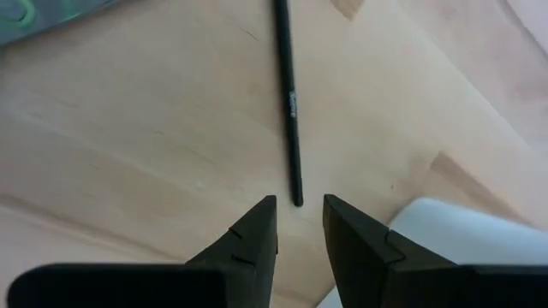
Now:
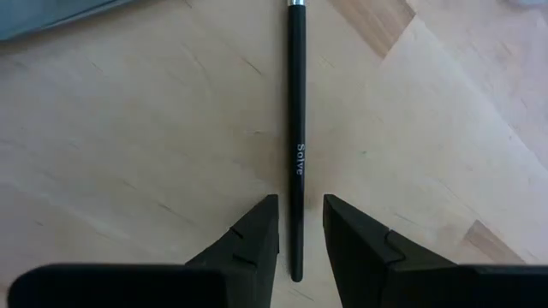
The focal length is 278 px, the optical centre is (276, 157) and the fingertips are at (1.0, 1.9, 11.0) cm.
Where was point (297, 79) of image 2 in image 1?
[285, 41]
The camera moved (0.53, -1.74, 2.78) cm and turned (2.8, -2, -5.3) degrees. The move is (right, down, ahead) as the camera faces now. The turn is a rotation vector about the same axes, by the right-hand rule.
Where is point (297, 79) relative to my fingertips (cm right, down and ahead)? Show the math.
Same point in image 1: (285, 41)
Lens distortion: small
With the camera's turn undone = (285, 41) rotated by (-2.8, 2, 5.3) degrees = (304, 58)
Shift in y = 58 - 79 = -21 px
Pixels from centre = 58 - 157 = -99 px
Depth = (focal length * move down - pixels from centre * move ahead) / shift = (278 * (-1.74) - (-99) * 2.78) / (-21) = (-483.72 - (-275.22)) / (-21) = -208.5 / (-21) = 9.9 cm
Right of the camera = (x - centre x) * depth / focal length = (297 - 276) * 9.9 / 278 = 0.7 cm
Down from the camera = (y - centre y) * depth / focal length = (79 - 157) * 9.9 / 278 = -2.8 cm
Offset = (right, down, depth) - fingertips = (0.7, -2.8, 9.9) - (1.0, 1.9, 11.0) = (-0.3, -4.7, -1.1) cm
Between the fingers? no
